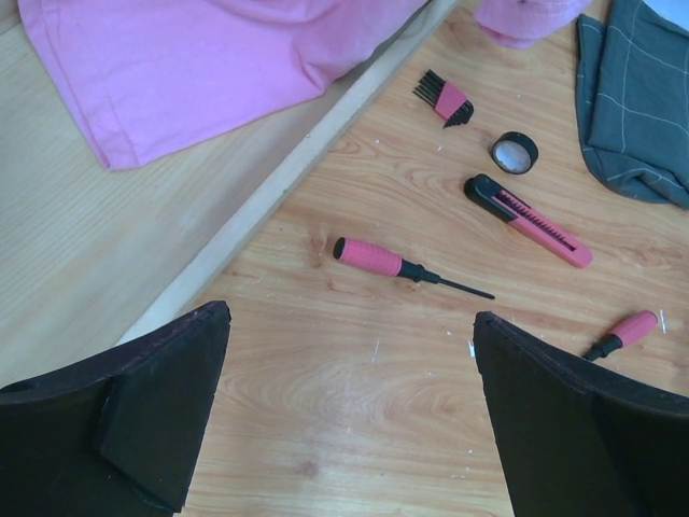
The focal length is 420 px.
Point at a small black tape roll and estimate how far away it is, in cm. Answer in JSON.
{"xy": [515, 151], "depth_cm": 40.1}
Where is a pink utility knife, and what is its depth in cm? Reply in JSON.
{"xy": [487, 193], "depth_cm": 39.2}
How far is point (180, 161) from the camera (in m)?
0.317
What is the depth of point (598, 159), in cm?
45.7
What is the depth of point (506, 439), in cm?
11.4
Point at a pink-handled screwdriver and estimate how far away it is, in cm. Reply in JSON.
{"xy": [369, 257], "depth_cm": 34.0}
